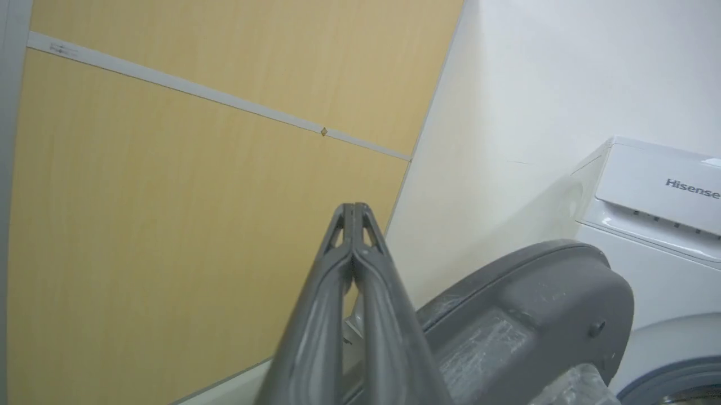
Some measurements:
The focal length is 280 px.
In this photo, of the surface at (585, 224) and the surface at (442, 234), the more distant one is the surface at (442, 234).
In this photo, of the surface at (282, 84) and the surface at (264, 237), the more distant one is the surface at (264, 237).
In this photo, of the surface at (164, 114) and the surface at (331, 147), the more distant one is the surface at (331, 147).
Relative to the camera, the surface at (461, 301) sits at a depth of 15.1 centimeters.
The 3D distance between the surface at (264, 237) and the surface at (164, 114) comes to 33.6 centimeters.
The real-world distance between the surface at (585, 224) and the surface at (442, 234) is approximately 64.3 centimeters.
